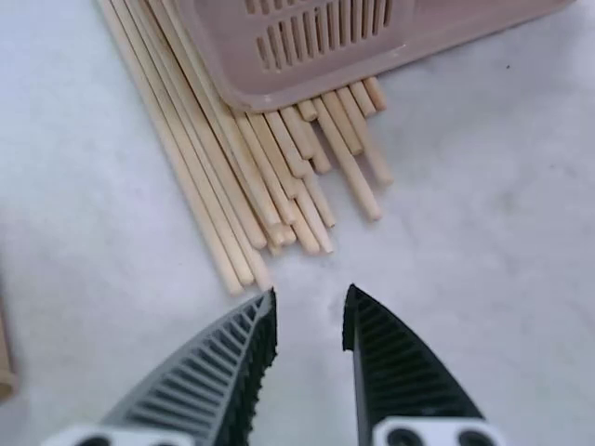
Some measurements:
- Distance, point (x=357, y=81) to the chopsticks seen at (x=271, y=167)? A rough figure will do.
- Around 50 millimeters.
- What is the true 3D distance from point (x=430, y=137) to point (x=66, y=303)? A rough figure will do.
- Somewhere around 155 millimeters.
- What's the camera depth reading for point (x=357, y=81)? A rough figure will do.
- I'd say 167 millimeters.
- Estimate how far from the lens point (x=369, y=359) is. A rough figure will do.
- That's 98 millimeters.
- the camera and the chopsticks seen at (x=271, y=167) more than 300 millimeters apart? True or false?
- false
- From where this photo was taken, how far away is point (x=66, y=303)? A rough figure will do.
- About 167 millimeters from the camera.
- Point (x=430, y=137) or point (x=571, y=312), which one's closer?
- Point (x=571, y=312) sits closer.
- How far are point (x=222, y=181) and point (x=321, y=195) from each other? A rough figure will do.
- Straight line: 37 millimeters.
